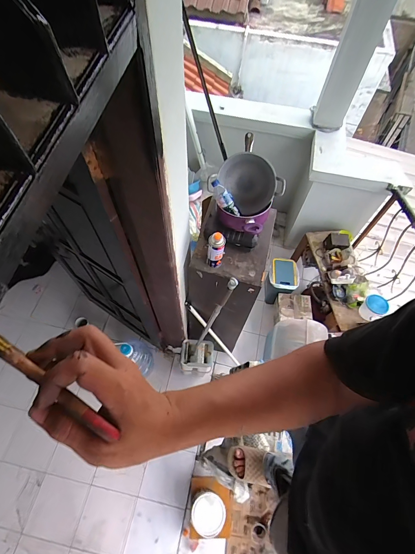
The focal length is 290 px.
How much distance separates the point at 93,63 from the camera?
0.352m

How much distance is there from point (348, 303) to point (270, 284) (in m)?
0.593

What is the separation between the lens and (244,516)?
1805mm

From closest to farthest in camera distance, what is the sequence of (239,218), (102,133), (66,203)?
1. (102,133)
2. (66,203)
3. (239,218)

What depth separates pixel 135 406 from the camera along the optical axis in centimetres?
22.5

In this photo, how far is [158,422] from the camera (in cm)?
24.7

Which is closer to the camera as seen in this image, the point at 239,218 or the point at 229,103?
the point at 239,218

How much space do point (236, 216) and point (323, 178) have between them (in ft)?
4.201

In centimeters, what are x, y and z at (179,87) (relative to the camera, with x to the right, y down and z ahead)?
(-8.4, -57.5, 89.2)

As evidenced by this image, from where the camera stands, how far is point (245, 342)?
2.402m

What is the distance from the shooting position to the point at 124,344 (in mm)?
1738

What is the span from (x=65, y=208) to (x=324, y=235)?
81.22 inches

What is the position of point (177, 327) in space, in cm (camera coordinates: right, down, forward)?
(-17.7, 29.8, 174.0)

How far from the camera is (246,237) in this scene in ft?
4.265

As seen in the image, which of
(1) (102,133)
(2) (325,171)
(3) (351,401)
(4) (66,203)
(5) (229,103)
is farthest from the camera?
(5) (229,103)

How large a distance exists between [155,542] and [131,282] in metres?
1.575

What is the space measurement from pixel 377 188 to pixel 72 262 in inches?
88.31

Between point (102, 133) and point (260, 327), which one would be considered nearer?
point (102, 133)

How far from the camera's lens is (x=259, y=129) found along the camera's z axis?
8.246 ft

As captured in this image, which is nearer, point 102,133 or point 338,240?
point 102,133

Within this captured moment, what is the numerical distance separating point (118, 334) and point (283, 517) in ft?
6.508

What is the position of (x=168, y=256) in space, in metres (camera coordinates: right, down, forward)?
(-0.136, -0.070, 1.027)
